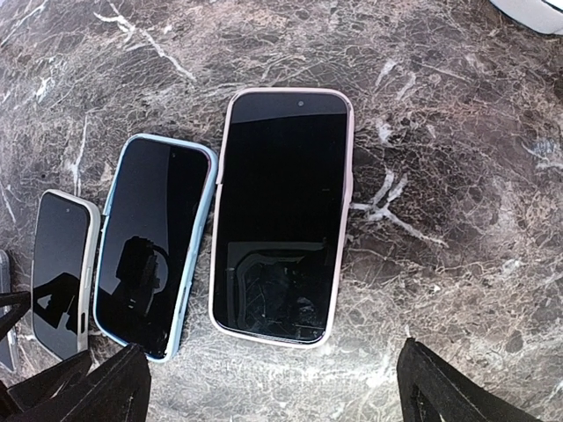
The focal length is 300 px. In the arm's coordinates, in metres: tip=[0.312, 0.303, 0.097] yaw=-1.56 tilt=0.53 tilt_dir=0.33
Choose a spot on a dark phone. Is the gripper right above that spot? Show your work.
Dark phone: at (280, 204)
Going straight down, the gripper lands at: (298, 310)
Error right in the picture ≈ -0.010 m
Error up in the picture ≈ 0.060 m
Picture right, in the arm's axes = (cos(yaw), sin(yaw)) = (cos(-1.56), sin(-1.56)) = (0.011, -1.000)
Picture up, in the arm's axes = (-sin(yaw), cos(yaw)) = (1.000, 0.011)
Move = error right × picture right + error up × picture up = -0.010 × (0.011, -1.000) + 0.060 × (1.000, 0.011) = (0.060, 0.011) m
Goal = tip + move = (0.312, 0.303) + (0.060, 0.011) = (0.372, 0.314) m
Distance to move = √(0.060² + 0.011²) = 0.061 m
Lined up (within 0.02 m)? 0.061 ≥ 0.02, so no
